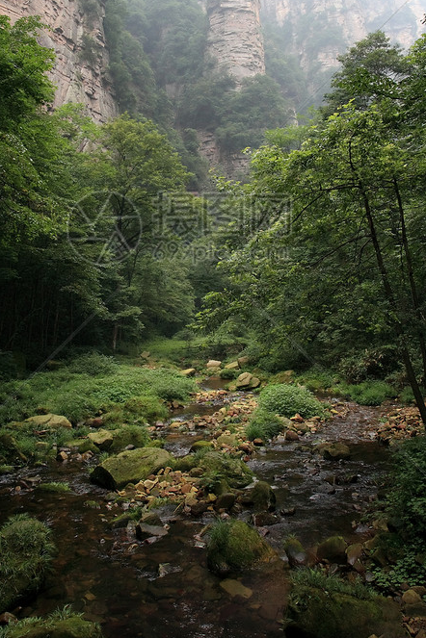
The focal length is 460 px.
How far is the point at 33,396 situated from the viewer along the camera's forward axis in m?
15.1

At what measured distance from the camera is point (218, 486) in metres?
8.39

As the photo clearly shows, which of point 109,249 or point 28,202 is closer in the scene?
point 28,202

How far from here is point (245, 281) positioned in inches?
343

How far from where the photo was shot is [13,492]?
28.7ft

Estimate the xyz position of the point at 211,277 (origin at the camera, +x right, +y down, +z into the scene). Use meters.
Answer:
(-0.23, -3.30, 31.94)

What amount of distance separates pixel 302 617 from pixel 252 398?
11.5 m

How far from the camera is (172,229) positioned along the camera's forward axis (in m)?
26.2

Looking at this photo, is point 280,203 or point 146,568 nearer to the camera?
point 146,568

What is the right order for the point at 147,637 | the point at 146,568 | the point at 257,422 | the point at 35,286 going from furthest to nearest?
the point at 35,286 > the point at 257,422 > the point at 146,568 > the point at 147,637

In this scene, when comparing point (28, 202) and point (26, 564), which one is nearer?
point (26, 564)

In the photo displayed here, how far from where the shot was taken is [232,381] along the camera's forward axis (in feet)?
64.5

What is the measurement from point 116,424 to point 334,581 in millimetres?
8673

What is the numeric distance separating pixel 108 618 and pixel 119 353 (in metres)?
20.0

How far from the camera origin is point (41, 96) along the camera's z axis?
33.3ft

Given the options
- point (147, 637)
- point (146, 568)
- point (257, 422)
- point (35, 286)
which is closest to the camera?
point (147, 637)

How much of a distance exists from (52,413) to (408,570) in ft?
35.0

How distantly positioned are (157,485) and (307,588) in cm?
430

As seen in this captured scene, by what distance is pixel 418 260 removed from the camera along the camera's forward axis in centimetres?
790

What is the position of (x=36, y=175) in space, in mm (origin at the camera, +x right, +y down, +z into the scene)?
(-4138, -3400, 9860)

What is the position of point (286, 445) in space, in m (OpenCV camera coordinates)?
(1.65, 2.73, 11.67)

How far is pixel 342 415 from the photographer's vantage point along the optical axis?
13952mm

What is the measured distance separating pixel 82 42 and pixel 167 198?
22.4 metres
